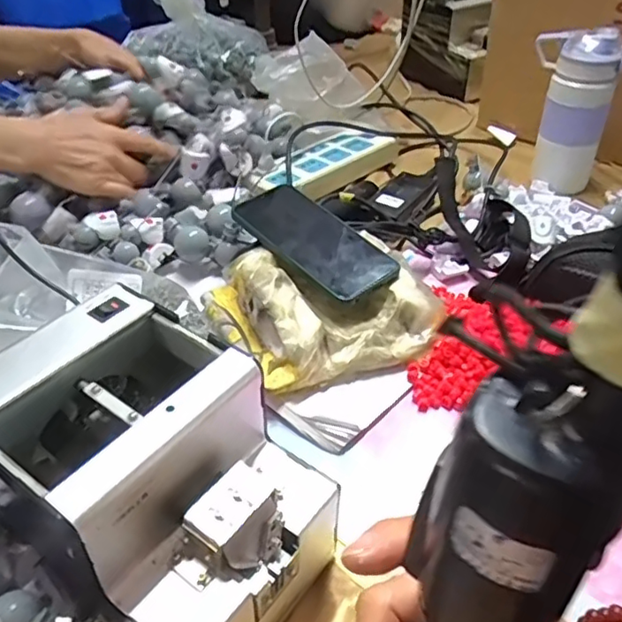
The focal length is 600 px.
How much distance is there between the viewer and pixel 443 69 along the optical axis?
1194mm

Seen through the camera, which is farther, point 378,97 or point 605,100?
point 378,97

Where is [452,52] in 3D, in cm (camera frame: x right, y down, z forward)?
(28.1, -51.3, 119.8)

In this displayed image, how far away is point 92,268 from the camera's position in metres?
0.535

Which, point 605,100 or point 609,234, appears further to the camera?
point 605,100

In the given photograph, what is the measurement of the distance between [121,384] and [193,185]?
405 millimetres

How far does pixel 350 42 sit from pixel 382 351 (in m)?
1.294

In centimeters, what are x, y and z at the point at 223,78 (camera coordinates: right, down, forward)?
(-17.0, -45.1, 116.9)

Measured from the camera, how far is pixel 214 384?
0.322m

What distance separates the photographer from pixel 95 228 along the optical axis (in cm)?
63.4

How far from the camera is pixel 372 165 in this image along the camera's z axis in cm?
88.4

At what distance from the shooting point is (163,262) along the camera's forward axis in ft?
2.126

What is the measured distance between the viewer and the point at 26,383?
33.4 cm

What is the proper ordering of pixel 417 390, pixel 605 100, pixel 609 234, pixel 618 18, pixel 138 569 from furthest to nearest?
pixel 618 18 → pixel 605 100 → pixel 609 234 → pixel 417 390 → pixel 138 569

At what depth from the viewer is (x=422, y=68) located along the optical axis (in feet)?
4.081

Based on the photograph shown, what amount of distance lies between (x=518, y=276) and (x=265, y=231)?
0.272 metres

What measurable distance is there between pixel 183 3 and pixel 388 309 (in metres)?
1.016

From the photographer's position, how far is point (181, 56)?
1168 mm

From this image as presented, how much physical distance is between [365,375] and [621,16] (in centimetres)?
75.7

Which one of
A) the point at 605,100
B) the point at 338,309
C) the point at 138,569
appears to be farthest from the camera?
the point at 605,100

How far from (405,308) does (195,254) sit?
0.792 feet

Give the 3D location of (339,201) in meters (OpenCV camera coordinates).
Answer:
(0.033, -0.127, 0.695)
